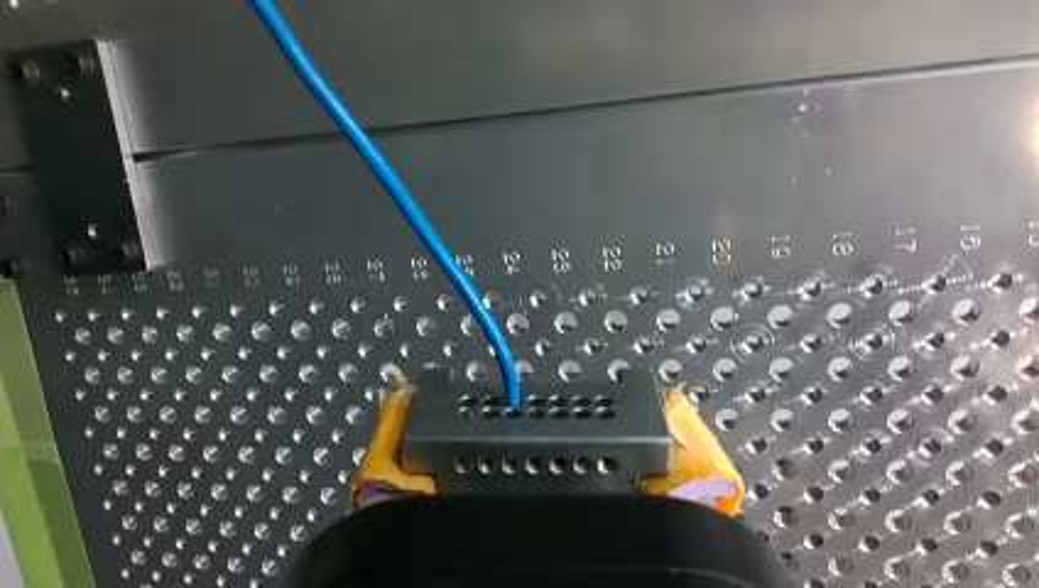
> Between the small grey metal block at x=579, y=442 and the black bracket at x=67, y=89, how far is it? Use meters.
approx 0.317 meters
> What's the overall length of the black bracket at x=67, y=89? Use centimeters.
around 9.9 centimeters
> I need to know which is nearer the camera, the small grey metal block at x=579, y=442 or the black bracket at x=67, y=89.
The small grey metal block, by the look of it.
